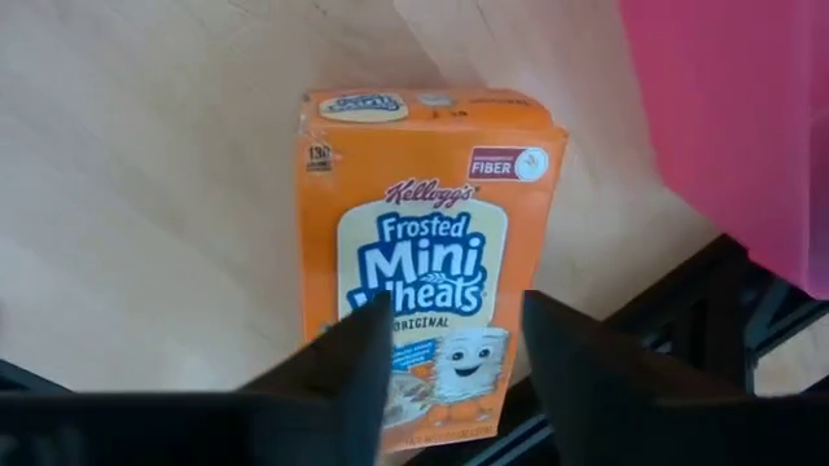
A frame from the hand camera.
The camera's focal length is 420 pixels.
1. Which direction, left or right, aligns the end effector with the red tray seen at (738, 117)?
right
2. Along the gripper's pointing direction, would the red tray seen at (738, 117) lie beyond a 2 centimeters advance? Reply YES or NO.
NO
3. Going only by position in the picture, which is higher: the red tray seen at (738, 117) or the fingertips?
the red tray seen at (738, 117)
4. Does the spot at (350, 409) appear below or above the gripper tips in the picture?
below
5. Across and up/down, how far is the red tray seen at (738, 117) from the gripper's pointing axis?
right 6.6 centimeters and up 4.7 centimeters
